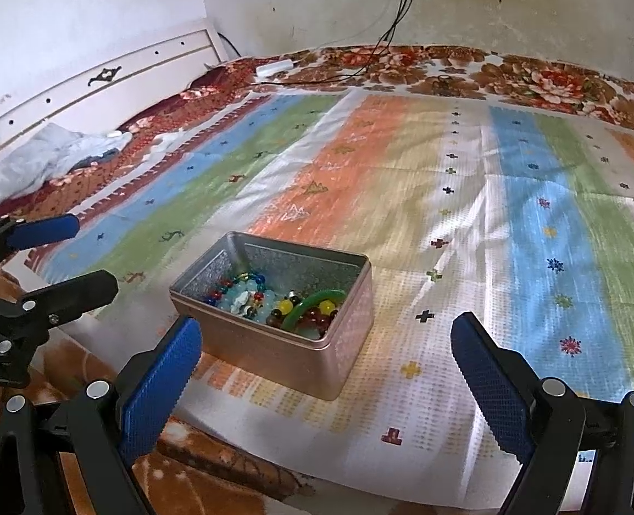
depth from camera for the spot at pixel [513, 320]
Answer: approx. 10.2 in
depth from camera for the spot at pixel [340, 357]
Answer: approx. 8.7 in
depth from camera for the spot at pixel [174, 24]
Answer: approx. 41.6 in
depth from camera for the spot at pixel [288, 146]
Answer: approx. 24.1 in
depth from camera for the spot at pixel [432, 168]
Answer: approx. 18.9 in
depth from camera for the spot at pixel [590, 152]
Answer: approx. 19.1 in
